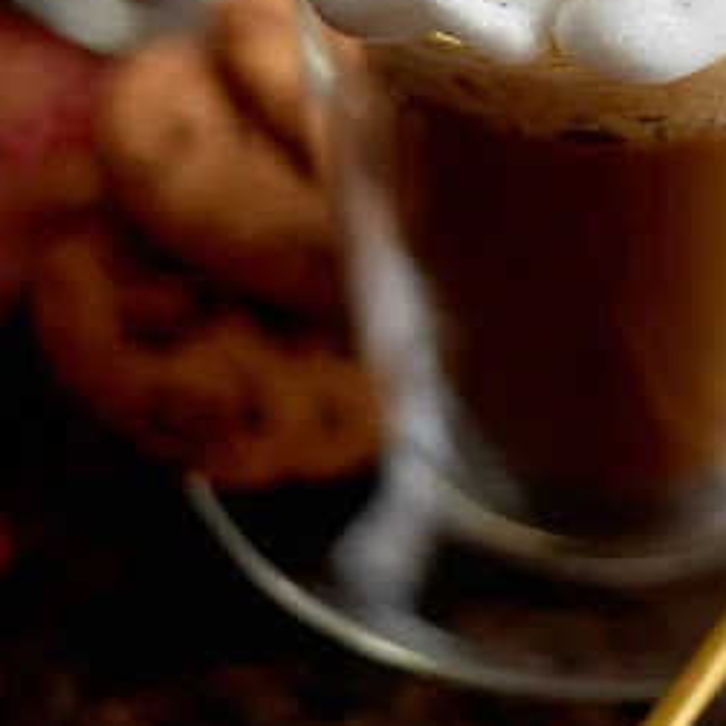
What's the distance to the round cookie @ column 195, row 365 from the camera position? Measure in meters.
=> I'd say 0.504 meters.
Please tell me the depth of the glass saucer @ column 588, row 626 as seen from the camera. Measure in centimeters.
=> Somewhere near 49.3 centimeters.
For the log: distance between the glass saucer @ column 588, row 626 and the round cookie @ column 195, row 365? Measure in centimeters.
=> Just about 6.8 centimeters.
